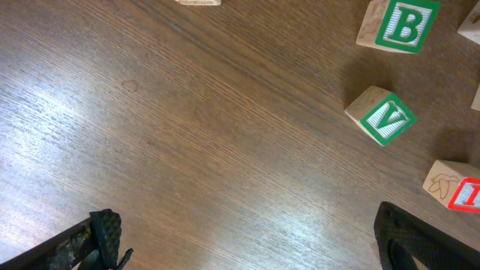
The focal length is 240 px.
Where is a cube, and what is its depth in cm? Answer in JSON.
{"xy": [377, 111], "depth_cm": 17.1}
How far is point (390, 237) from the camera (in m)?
0.078
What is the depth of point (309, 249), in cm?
25.7
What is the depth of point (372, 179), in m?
0.224
